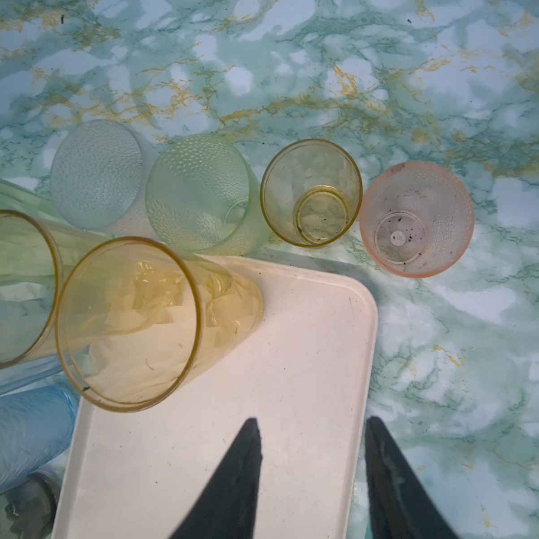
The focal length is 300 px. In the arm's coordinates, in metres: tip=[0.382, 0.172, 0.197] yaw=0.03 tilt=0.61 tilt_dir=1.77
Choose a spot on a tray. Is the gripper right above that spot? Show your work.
Tray: pixel (276, 350)
Spot straight below the gripper: (328, 352)
Offset right in the picture ≈ -0.049 m
Offset up in the picture ≈ 0.000 m
Picture right, in the arm's axes = (cos(yaw), sin(yaw)) = (cos(0.03), sin(0.03)) = (1.000, 0.030)
Picture up, in the arm's axes = (-sin(yaw), cos(yaw)) = (-0.030, 1.000)
Move = offset right × picture right + offset up × picture up = -0.049 × (1.000, 0.030) + 0.000 × (-0.030, 1.000) = (-0.049, -0.001) m
Target = tip + move = (0.382, 0.172) + (-0.049, -0.001) = (0.333, 0.171) m
Distance to move = √((-0.049)² + (-0.001)²) = 0.049 m
Lined up (within 0.02 m)? 0.049 ≥ 0.02, so no
